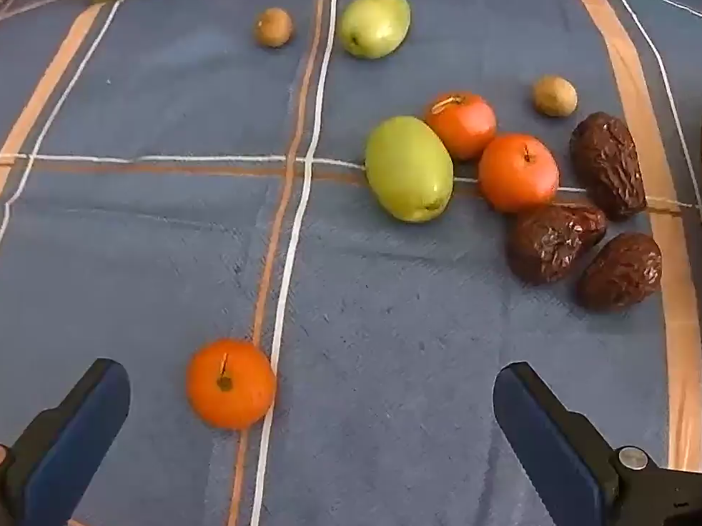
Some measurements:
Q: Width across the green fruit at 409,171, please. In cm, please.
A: roughly 3.9 centimetres
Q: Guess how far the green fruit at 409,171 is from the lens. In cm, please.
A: That's 18.5 centimetres.
